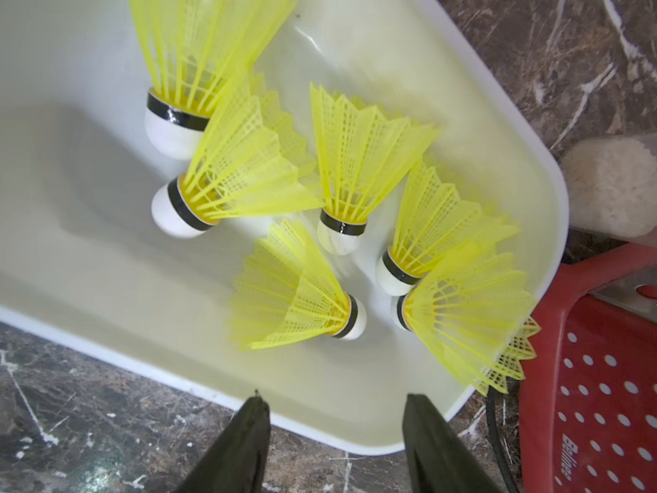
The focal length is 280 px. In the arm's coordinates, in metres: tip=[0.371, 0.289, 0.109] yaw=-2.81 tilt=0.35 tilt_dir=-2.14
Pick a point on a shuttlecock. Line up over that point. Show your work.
Shuttlecock: at (297, 304)
Where the gripper would land: (311, 330)
Offset right in the image ≈ -0.007 m
Offset up in the image ≈ 0.014 m
Image right, in the arm's axes = (cos(yaw), sin(yaw)) = (cos(-2.81), sin(-2.81)) = (-0.946, -0.326)
Image up, in the arm's axes = (-sin(yaw), cos(yaw)) = (0.326, -0.946)
Move = offset right * image right + offset up * image up = -0.007 * (-0.946, -0.326) + 0.014 * (0.326, -0.946) = (0.011, -0.011) m
Target = tip + move = (0.371, 0.289) + (0.011, -0.011) = (0.382, 0.278) m
Length of the move = sqrt(0.011^2 + (-0.011)^2) = 0.016 m
Lined up before the move (within 0.02 m)? 0.016 < 0.02, so yes
